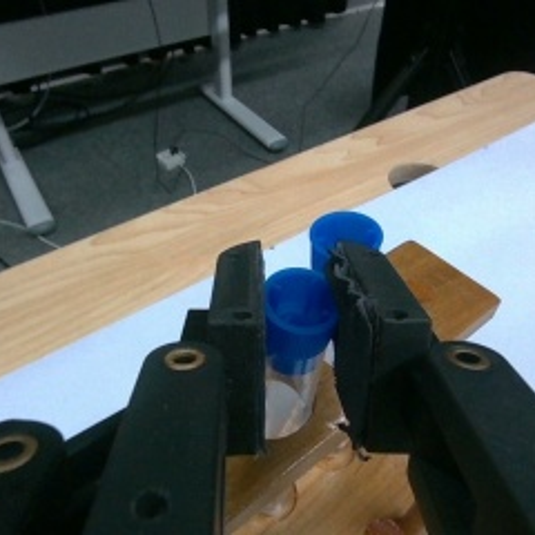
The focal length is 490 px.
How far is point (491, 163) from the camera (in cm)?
34.9
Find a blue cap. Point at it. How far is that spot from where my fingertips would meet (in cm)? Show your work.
Where the fingertips would meet: at (293, 300), depth ≈ 11.4 cm
Blue cap: at (299, 299), depth ≈ 8.9 cm
Forward = object depth - fingertip depth = 8.9 - 11.4 = -2.5 cm
Right of the fingertips ≈ -0.1 cm
Down from the fingertips ≈ -0.2 cm
Total distance = √(forward² + right² + down²) = √((-2.5)² + (-0.1)² + (-0.2)²) = 2.5 cm
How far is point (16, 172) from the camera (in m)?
1.40
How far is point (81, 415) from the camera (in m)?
0.21
